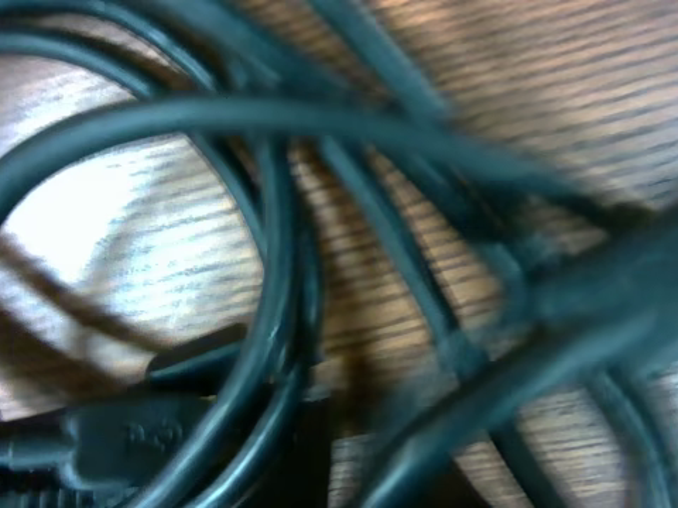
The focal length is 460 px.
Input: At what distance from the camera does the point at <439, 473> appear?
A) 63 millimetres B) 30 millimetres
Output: A
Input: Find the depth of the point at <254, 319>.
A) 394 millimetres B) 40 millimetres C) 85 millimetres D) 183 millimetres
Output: C
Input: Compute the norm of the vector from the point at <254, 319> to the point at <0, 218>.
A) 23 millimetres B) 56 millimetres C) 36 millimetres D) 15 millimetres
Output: B
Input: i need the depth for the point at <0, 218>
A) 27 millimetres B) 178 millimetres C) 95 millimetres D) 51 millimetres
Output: C
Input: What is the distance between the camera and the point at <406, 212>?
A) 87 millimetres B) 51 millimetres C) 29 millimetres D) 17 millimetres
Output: A
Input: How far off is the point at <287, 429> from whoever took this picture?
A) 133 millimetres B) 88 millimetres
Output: B
